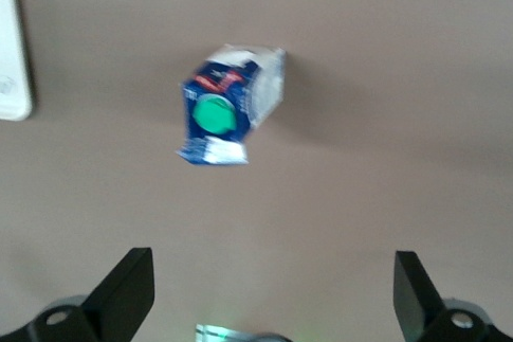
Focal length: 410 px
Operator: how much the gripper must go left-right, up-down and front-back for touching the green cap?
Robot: left: 0.067 m, up: 0.034 m, forward: 0.202 m
